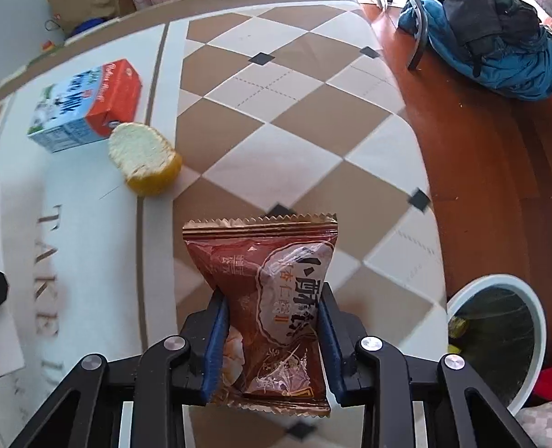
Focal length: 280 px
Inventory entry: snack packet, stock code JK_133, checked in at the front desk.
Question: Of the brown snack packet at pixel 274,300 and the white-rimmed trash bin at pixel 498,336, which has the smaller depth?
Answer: brown snack packet

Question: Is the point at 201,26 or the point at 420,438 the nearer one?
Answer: point at 420,438

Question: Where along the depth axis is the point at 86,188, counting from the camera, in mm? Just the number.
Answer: 162

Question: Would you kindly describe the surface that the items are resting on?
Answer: They are on a glossy tabletop with a brown and cream diamond pattern and a plain pale border.

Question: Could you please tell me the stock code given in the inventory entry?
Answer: The stock code given is JK_133.

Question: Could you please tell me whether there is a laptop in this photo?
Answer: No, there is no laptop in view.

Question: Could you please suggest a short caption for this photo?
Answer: Gripper at a brown snack packet

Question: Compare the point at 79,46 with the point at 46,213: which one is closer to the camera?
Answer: point at 46,213

